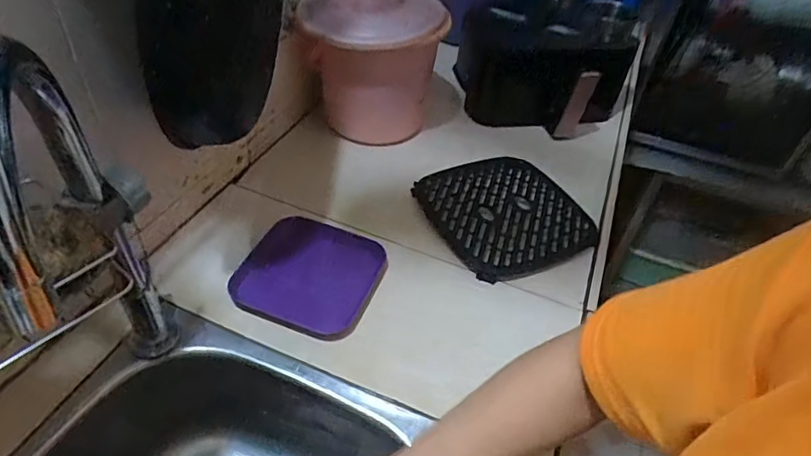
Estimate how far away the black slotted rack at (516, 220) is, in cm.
68.5
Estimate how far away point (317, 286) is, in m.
0.57
